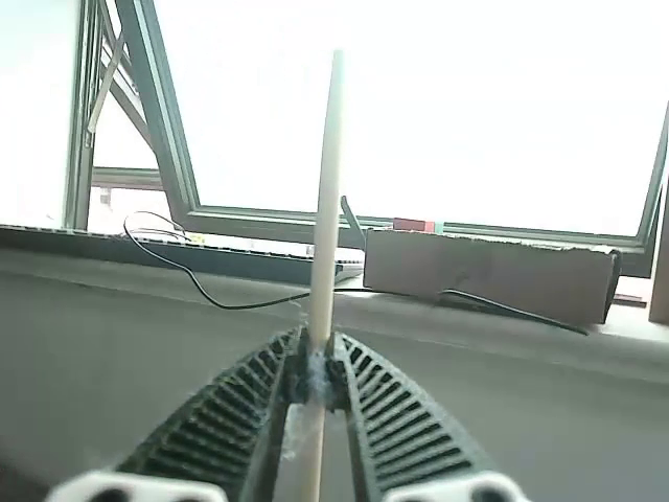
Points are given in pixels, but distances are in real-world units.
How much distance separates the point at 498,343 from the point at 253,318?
220 millimetres

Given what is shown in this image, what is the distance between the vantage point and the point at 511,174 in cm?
71.7

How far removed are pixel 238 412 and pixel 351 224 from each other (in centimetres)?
66.5

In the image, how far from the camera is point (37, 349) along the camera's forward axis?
530 mm

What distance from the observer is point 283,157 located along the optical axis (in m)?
0.824

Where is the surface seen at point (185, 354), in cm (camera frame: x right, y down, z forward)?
(-16.0, 10.1, 46.7)

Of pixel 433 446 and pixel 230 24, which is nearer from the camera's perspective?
pixel 433 446

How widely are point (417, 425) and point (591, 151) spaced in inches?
26.49

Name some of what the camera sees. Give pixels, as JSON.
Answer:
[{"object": "chopstick", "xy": [328, 177]}]

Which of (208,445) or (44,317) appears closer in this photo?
(208,445)

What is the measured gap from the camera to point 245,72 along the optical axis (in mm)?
759

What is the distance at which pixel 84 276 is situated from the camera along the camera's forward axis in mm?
476

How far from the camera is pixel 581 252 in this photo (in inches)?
12.73

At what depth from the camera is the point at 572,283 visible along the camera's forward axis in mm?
328

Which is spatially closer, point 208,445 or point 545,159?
point 208,445

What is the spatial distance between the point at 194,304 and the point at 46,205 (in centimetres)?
34.7

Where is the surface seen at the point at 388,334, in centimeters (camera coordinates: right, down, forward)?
(3.3, 6.6, 37.8)

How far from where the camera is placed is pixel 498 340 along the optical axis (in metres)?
0.348
